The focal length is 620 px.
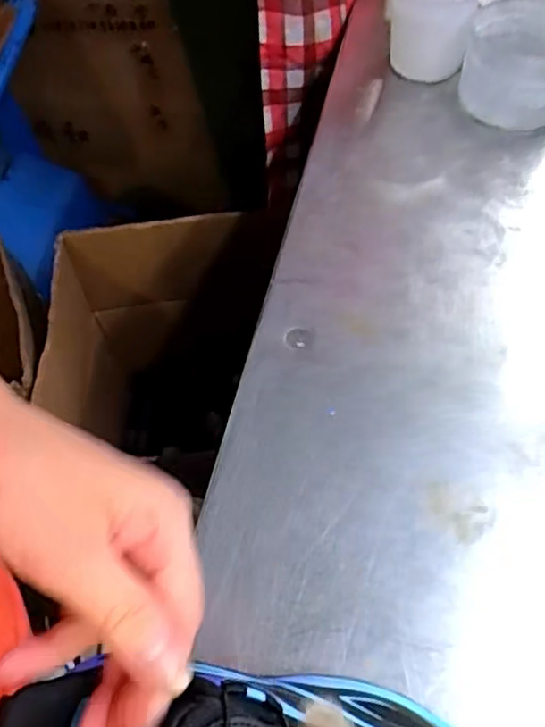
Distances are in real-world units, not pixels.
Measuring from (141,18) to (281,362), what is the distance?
33.85 inches

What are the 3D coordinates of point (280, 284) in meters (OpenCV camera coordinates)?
(0.006, -0.056, 0.449)

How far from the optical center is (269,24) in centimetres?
61.0

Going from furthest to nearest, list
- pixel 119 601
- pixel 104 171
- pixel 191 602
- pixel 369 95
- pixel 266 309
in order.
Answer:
1. pixel 104 171
2. pixel 369 95
3. pixel 266 309
4. pixel 191 602
5. pixel 119 601

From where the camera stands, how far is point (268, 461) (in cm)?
37.8

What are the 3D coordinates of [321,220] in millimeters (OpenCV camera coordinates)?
(38, -110, 482)

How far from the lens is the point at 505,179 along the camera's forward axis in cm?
48.9

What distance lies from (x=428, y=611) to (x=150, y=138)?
3.612 feet

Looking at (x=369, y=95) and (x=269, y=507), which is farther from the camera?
(x=369, y=95)

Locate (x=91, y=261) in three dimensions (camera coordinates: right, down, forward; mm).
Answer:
(-237, -134, 826)

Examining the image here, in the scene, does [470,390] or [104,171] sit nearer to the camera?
[470,390]

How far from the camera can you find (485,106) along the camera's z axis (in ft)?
1.688

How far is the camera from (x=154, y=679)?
0.667ft

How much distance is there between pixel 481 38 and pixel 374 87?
0.308 ft

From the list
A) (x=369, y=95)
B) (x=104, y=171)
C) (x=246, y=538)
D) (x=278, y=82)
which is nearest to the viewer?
(x=246, y=538)

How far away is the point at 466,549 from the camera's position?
1.117 feet

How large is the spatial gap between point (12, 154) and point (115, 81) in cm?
28.0

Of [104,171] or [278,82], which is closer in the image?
[278,82]

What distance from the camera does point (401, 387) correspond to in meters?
0.397

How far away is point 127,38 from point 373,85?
2.222 ft

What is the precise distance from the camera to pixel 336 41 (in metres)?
0.633

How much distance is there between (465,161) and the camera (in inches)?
19.93
